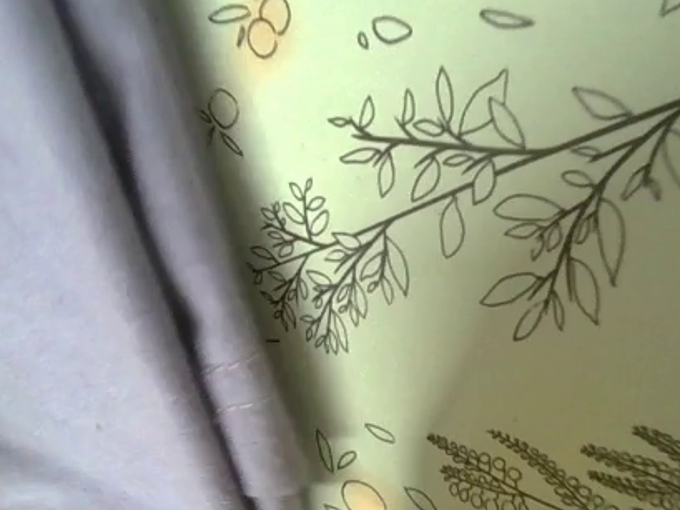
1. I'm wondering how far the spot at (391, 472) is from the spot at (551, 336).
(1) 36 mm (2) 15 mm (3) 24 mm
(1)
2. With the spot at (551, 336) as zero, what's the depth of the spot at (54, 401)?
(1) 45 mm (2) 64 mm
(2)
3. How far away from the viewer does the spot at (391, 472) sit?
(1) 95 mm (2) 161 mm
(1)
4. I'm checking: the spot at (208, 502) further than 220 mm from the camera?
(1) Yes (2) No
(2)
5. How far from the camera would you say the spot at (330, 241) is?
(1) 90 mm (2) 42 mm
(1)
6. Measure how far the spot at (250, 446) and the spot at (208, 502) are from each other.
16 mm
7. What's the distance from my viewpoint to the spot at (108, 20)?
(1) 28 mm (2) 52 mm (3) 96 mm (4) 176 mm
(3)
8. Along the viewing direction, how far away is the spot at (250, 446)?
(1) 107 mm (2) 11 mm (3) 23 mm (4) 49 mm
(1)
